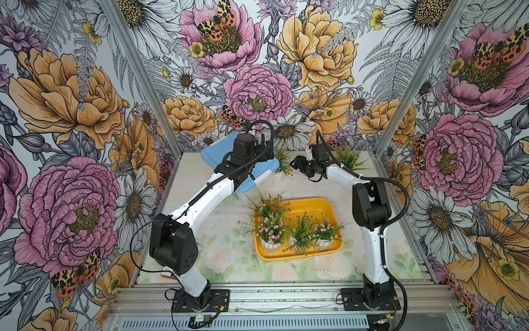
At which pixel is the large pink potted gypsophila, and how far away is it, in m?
(270, 228), 0.783 m
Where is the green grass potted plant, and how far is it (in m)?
(353, 159), 0.994 m
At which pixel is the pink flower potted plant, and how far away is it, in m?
(325, 234), 0.770 m
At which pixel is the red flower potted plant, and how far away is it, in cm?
(278, 204), 87.8 cm
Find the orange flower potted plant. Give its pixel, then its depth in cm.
(302, 235), 75.9 cm
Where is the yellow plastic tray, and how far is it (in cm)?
(317, 208), 97.5 cm
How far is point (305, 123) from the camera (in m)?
1.139
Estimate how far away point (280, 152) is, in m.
1.016
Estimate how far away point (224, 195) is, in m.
0.575
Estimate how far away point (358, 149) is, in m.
1.286
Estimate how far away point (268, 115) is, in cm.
109.9
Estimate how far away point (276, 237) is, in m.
0.744
